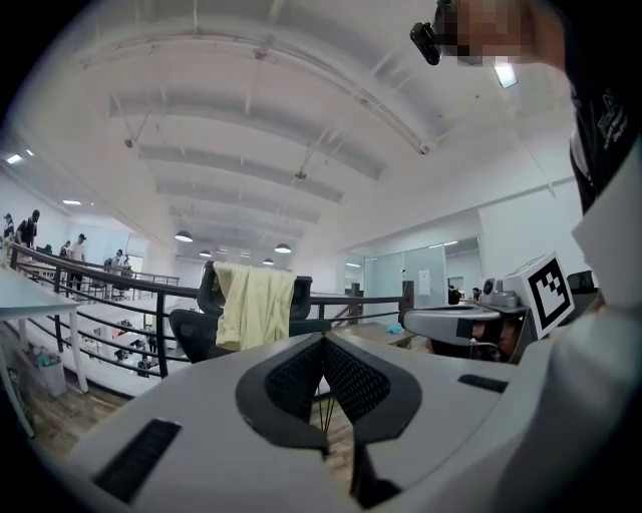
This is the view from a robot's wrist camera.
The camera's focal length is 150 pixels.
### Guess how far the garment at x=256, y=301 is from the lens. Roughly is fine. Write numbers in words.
Twenty-seven centimetres

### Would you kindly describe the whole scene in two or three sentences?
This is a wide-angle view of a bright indoor space with a white ceiling, hanging lights and exposed beams, seen from an upper level with a dark railing. A black office chair with a cloth draped over it stands ahead, with a desk and a white box bearing a patterned marker to the right. Several people are visible in the background on the left, and part of a person in dark clothing appears at the upper right.

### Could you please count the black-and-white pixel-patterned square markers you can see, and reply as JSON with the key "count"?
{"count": 1}

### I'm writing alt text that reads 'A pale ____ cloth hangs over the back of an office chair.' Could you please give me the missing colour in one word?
Yellow

